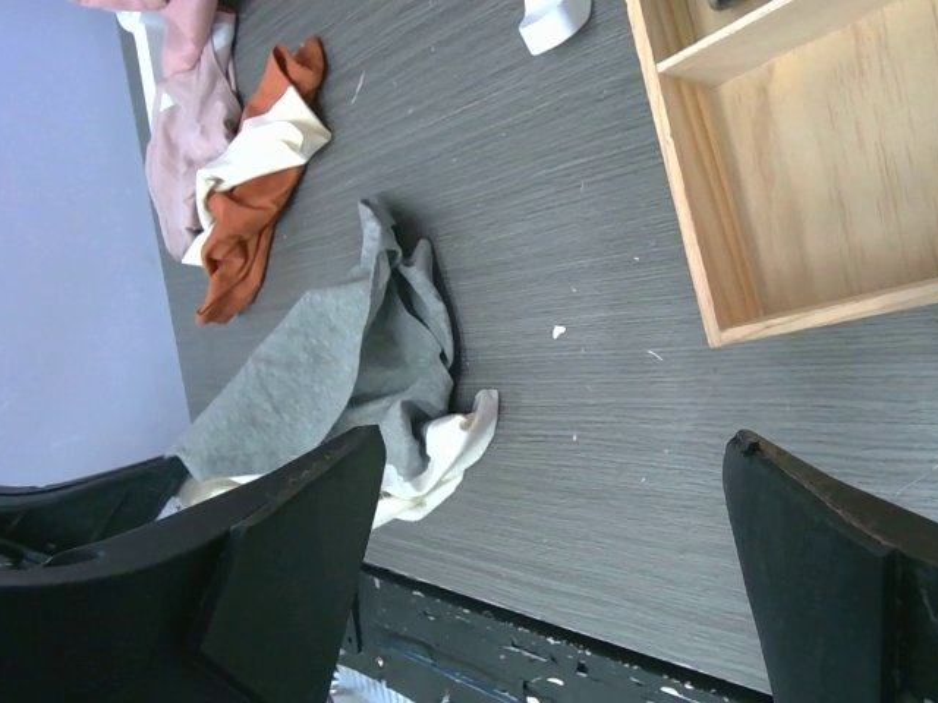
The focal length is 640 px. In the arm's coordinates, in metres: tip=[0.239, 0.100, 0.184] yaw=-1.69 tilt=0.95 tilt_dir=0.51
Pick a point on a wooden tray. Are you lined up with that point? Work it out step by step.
Wooden tray: pixel (924, 147)
Spot straight below the gripper: (800, 353)
Offset right in the image ~ 0.044 m
Offset up in the image ~ 0.084 m
Image right, in the arm's axes = (cos(yaw), sin(yaw)) = (cos(-1.69), sin(-1.69)) = (-0.119, -0.993)
Image up, in the arm's axes = (-sin(yaw), cos(yaw)) = (0.993, -0.119)
Move = offset right * image right + offset up * image up = 0.044 * (-0.119, -0.993) + 0.084 * (0.993, -0.119) = (0.078, -0.054) m
Goal = tip + move = (0.239, 0.100) + (0.078, -0.054) = (0.317, 0.046) m
Length of the move = sqrt(0.078**2 + (-0.054)**2) = 0.095 m
Lined up (within 0.02 m)? 0.095 >= 0.02, so no
